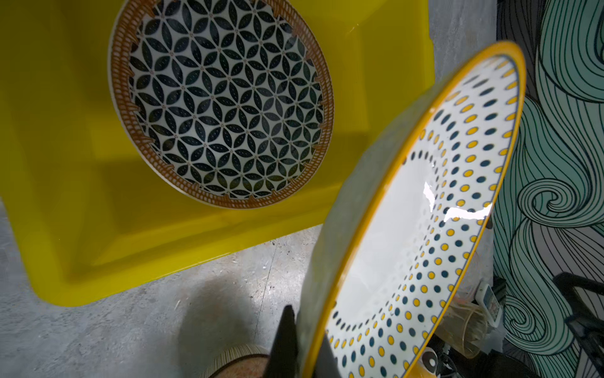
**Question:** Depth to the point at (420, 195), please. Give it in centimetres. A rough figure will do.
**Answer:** About 15 cm

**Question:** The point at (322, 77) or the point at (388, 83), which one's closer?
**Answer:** The point at (322, 77)

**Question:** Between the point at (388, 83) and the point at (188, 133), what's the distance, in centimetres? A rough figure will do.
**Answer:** About 26 cm

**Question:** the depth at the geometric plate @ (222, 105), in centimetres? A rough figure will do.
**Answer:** About 21 cm

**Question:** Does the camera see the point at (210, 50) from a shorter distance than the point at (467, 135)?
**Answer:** No

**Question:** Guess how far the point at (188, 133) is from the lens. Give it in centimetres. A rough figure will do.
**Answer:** About 20 cm

